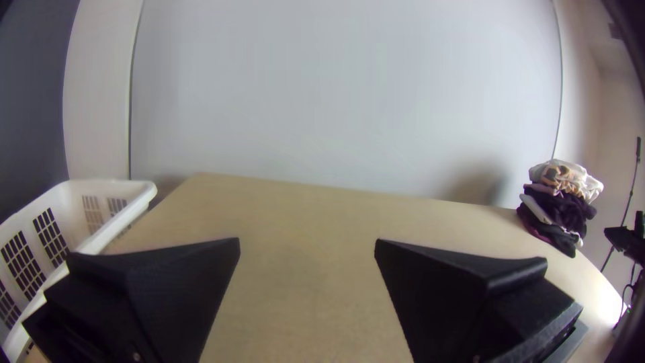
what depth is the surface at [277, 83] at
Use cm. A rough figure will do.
Maybe 58 cm.
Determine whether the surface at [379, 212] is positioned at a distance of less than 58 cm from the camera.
Yes.
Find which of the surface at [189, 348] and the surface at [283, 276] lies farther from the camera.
I'd go with the surface at [283, 276].
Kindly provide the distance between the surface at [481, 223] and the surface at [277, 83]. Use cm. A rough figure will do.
I'd say 65 cm.
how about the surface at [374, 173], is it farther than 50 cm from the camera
Yes.
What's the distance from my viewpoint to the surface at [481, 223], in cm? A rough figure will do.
Depth: 46 cm.
